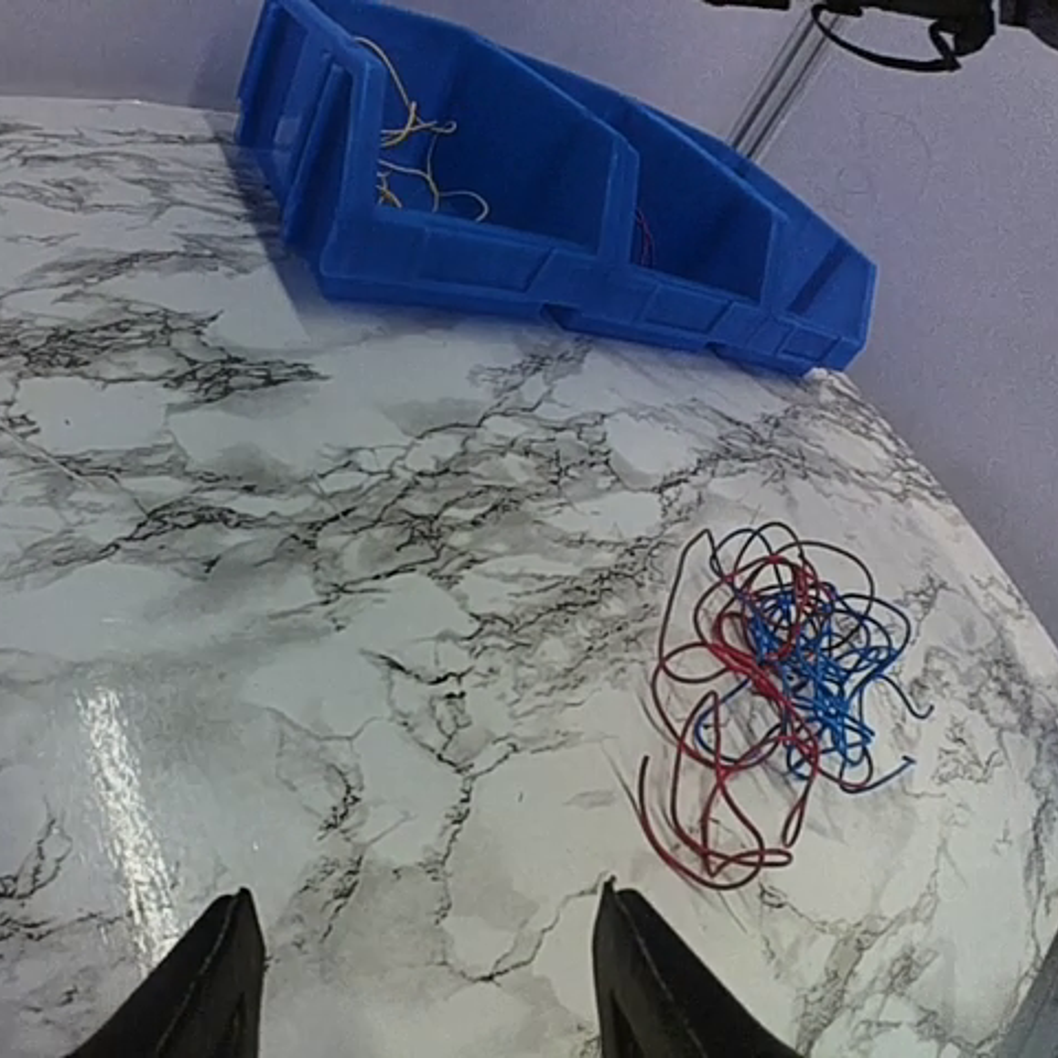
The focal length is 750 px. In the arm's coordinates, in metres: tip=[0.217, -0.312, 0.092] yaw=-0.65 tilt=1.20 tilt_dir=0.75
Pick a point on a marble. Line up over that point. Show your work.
Marble: pixel (146, 583)
Where the gripper would land: (292, 995)
Error right in the image ≈ -0.054 m
Error up in the image ≈ 0.109 m
Image right, in the arm's axes = (cos(yaw), sin(yaw)) = (cos(-0.65), sin(-0.65)) = (0.796, -0.605)
Image up, in the arm's axes = (-sin(yaw), cos(yaw)) = (0.605, 0.796)
Move = error right * image right + error up * image up = -0.054 * (0.796, -0.605) + 0.109 * (0.605, 0.796) = (0.023, 0.119) m
New position = tip + move = (0.217, -0.312) + (0.023, 0.119) = (0.240, -0.193) m
Length of the move = sqrt(0.023^2 + 0.119^2) = 0.121 m
Lined up already (within 0.02 m)? 0.121 >= 0.02, so no
